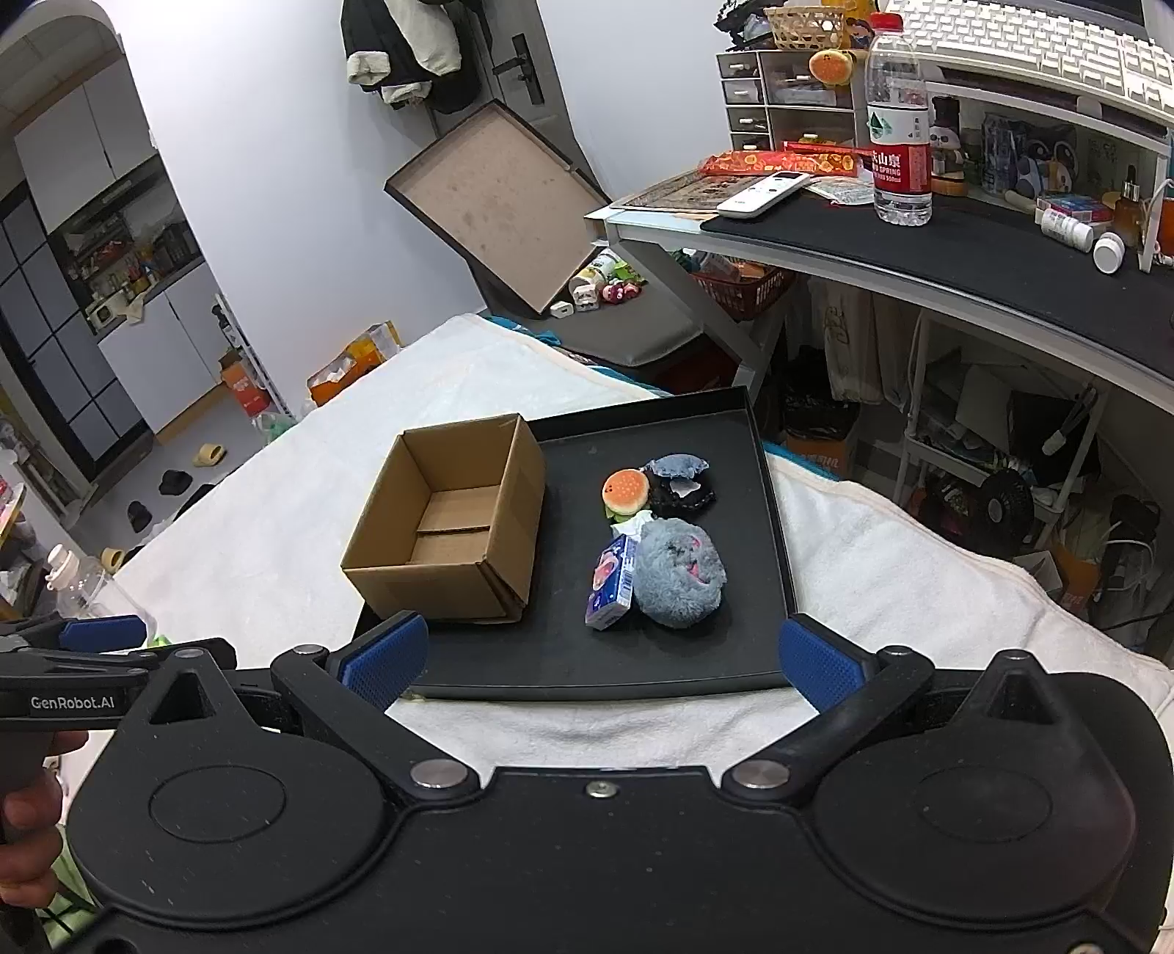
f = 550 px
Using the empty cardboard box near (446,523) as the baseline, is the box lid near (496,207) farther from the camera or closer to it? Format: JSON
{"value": "farther"}
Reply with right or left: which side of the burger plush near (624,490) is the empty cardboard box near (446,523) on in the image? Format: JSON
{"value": "left"}
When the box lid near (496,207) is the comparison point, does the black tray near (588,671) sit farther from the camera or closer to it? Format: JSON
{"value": "closer"}
